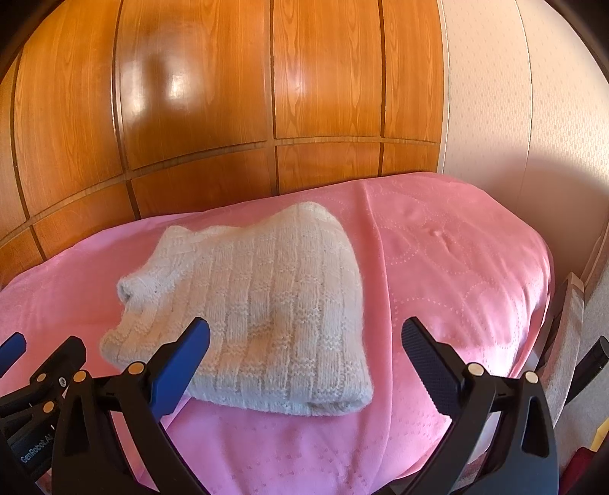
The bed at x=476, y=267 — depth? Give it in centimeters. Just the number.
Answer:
33.2
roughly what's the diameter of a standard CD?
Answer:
about 12 cm
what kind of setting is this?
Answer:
It looks like a bedroom, with patterned wallpaper and a glossy wood panel along the back.
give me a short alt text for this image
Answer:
A robot gripper's view of a cream knitted garment lying on pink fabric in front of a wood-paneled backing.
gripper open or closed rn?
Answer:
The gripper is open, with a wide gap between its fingers.
